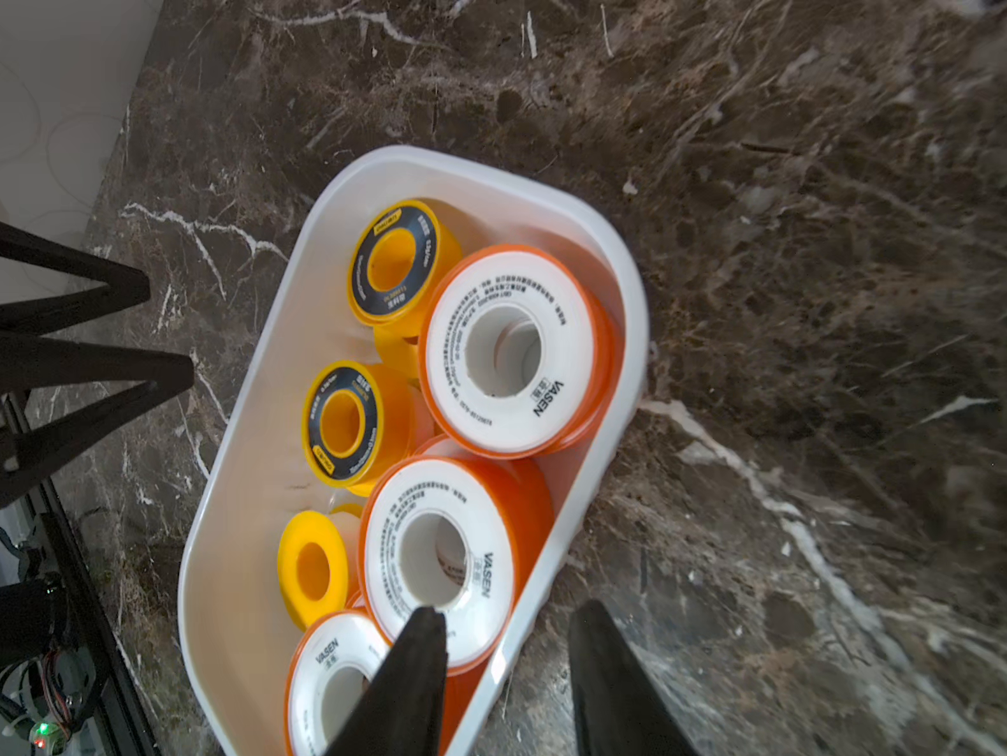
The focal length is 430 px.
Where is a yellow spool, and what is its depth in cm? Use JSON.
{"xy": [408, 251], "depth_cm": 19.1}
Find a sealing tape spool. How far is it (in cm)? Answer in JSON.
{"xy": [519, 352], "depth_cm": 16.0}
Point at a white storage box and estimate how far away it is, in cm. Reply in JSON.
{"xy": [238, 631], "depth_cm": 21.7}
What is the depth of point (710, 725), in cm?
15.8
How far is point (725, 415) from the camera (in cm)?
16.6
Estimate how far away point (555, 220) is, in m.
0.14
